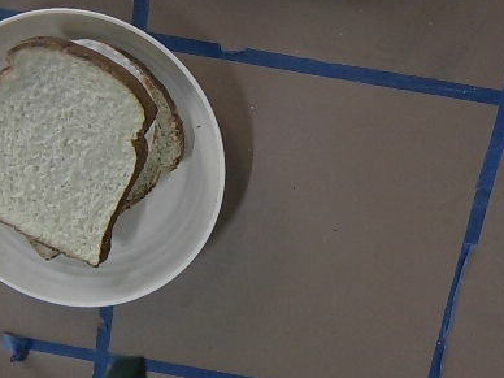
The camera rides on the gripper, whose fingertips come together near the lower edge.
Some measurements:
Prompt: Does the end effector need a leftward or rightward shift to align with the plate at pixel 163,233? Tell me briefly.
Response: Pretty sure it's left.

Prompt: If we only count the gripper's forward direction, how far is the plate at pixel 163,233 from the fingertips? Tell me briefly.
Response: About 25.8 cm, forward only.

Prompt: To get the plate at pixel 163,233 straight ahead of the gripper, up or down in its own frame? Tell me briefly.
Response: Go down.

